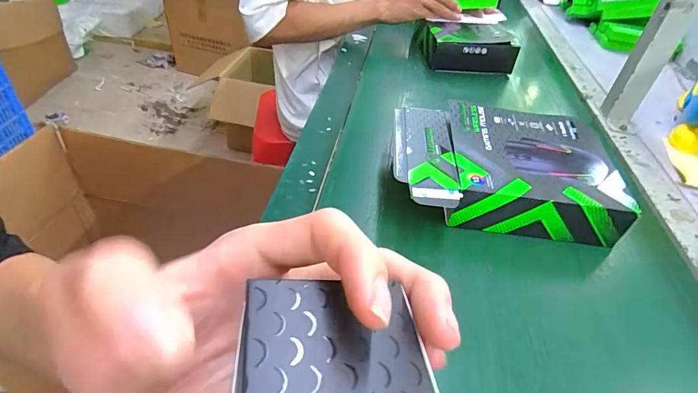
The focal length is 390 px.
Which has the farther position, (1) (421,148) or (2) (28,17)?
(2) (28,17)

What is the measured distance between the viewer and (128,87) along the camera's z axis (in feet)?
6.51

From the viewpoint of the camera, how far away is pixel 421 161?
42.1 centimetres

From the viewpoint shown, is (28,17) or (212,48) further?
(212,48)

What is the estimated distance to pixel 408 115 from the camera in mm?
488

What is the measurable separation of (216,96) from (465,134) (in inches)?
69.73

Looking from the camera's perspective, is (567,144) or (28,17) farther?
(28,17)

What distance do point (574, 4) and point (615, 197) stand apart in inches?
34.16

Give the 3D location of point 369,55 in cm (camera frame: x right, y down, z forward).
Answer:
(4.3, -29.8, 82.4)

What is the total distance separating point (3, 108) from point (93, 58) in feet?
2.70

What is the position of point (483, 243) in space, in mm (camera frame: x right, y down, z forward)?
(140, 49, 407)

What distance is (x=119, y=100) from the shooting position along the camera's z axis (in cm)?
193.5

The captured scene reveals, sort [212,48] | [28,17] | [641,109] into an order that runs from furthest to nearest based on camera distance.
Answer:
[212,48], [28,17], [641,109]

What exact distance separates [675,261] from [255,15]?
2.382ft

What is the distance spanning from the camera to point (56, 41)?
181.9 cm

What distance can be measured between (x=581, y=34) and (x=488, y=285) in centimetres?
91.4

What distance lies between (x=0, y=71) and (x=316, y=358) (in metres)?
1.89

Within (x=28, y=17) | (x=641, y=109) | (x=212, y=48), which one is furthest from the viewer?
(x=212, y=48)

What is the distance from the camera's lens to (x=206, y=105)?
194.6cm

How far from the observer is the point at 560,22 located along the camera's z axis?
1085mm

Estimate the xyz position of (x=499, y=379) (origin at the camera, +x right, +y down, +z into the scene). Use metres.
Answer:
(0.116, 0.141, 0.300)

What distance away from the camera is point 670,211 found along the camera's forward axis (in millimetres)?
473

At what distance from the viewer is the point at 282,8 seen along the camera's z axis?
2.352 feet
